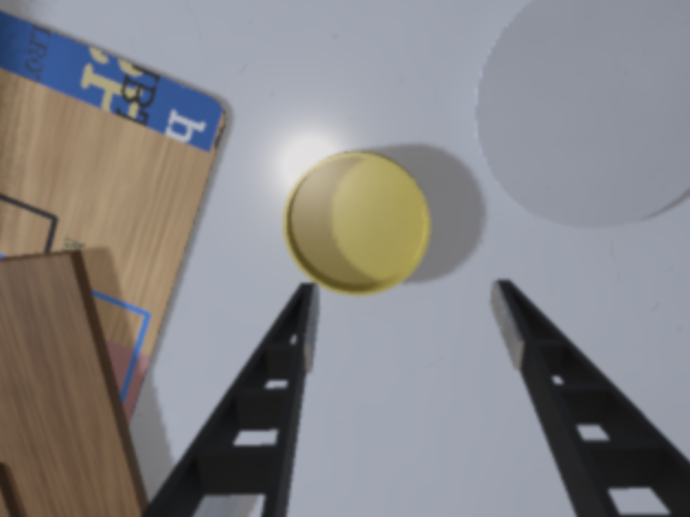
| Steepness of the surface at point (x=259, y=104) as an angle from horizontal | 0 deg |
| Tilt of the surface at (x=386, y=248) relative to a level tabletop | 0 deg |
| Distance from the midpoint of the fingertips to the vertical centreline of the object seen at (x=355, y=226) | 2.2 cm |
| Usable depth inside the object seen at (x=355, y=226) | 1.0 cm |
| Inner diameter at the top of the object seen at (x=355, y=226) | 6.1 cm |
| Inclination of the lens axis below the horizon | 70 deg |
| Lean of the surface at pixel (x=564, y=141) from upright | 90 deg |
